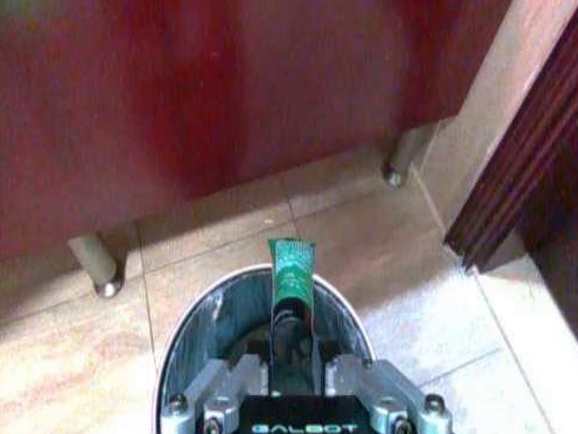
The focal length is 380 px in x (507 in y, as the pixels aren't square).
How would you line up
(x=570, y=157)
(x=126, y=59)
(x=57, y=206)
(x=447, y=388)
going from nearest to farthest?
(x=126, y=59) < (x=57, y=206) < (x=570, y=157) < (x=447, y=388)

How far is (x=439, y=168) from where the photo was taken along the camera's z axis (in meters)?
0.703

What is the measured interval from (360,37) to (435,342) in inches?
16.43

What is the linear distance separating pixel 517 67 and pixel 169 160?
46.2cm

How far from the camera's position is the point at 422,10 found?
1.507 ft

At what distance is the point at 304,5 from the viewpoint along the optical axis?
0.392 metres

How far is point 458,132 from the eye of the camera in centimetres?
64.2

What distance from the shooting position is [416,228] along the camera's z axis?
0.748 m

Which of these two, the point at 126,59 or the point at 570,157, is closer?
the point at 126,59

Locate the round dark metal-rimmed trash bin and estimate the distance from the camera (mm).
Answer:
(188, 333), 412 mm

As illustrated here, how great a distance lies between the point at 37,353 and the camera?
0.633 m

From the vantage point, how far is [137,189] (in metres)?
0.477

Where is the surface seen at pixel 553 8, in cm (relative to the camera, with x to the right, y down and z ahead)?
(30.9, -18.3, 46.4)

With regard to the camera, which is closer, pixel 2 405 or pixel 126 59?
pixel 126 59

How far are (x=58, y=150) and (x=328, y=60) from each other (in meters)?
0.307

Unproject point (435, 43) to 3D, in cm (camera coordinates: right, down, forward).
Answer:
(18.8, -16.8, 50.4)

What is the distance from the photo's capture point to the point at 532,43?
1.630 ft

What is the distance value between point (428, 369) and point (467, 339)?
84 millimetres
